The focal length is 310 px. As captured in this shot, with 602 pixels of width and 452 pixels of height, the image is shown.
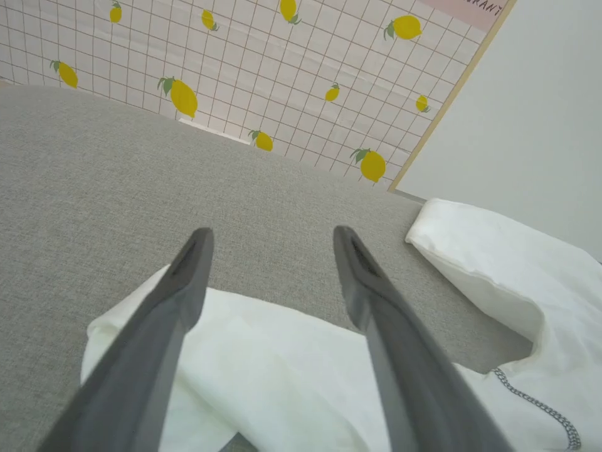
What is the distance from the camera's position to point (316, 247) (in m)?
0.269

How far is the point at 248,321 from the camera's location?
0.171 metres

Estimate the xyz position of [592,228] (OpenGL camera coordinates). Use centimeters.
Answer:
(116.7, -1.1, -132.8)

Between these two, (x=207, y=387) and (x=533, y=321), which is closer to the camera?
(x=207, y=387)

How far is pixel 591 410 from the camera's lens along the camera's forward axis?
222 millimetres

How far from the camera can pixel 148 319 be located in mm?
68

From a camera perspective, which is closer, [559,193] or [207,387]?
[207,387]

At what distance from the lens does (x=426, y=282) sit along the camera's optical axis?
0.957 ft

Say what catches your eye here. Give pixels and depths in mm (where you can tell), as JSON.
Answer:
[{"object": "pink band", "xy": [478, 7]}, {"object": "lemon-patterned wall", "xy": [250, 63], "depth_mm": 773}]

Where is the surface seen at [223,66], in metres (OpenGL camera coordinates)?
(-0.204, 0.426, -0.776)

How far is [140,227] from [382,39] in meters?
0.776

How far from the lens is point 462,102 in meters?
1.017

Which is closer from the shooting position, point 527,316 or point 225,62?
point 527,316

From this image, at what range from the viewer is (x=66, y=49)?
0.732m

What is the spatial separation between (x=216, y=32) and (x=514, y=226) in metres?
0.751

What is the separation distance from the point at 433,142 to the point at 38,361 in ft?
3.876

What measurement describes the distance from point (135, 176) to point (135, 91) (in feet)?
2.398

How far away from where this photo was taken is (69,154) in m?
0.243
